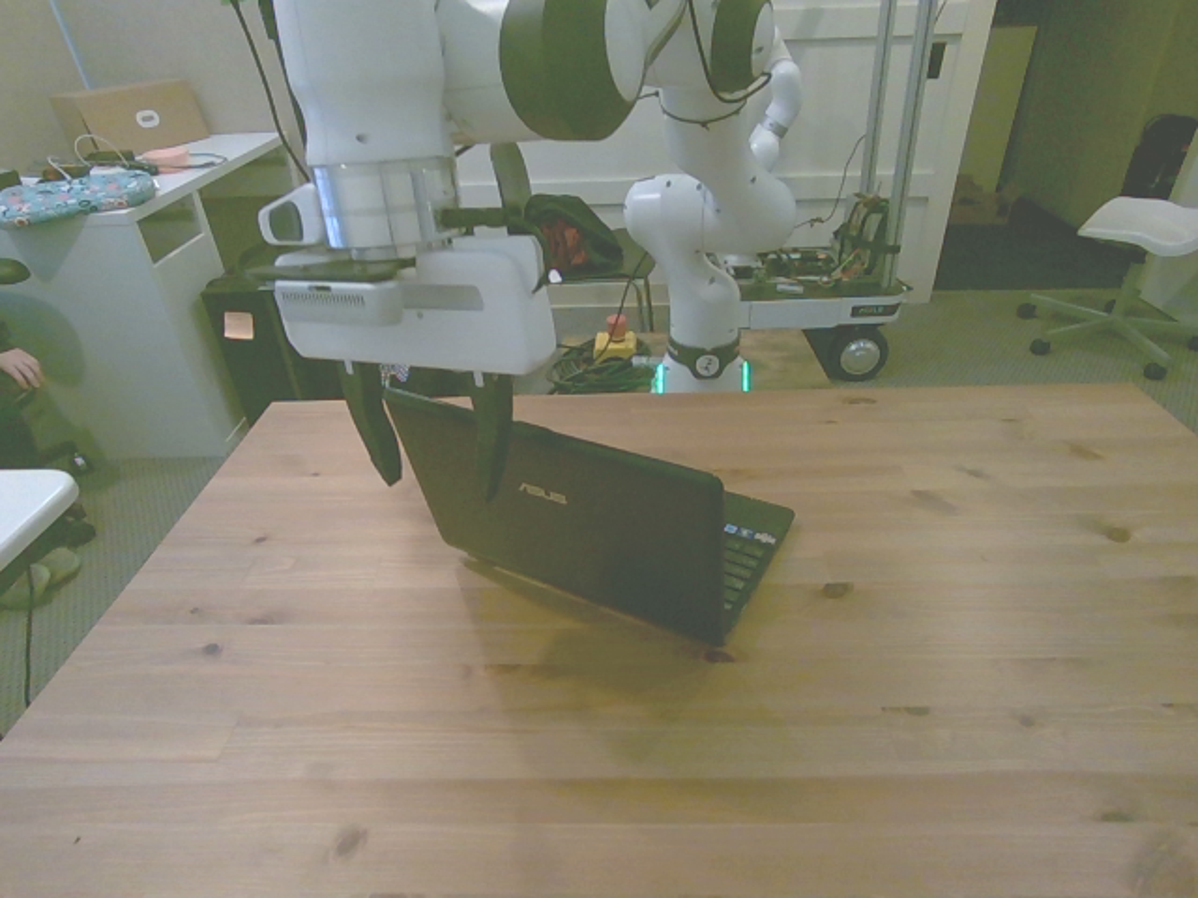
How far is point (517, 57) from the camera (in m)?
0.409
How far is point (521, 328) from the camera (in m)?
0.418
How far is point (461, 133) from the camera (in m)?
0.476
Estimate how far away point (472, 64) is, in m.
0.425
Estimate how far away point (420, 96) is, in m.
0.400
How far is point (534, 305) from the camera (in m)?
0.424
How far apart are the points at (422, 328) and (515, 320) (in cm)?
6.9
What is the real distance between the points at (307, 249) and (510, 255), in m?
0.137
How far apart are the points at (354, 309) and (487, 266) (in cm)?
11.0
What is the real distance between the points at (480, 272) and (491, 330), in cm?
3.4
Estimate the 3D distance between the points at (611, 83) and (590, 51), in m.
0.021
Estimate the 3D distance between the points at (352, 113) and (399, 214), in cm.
5.5
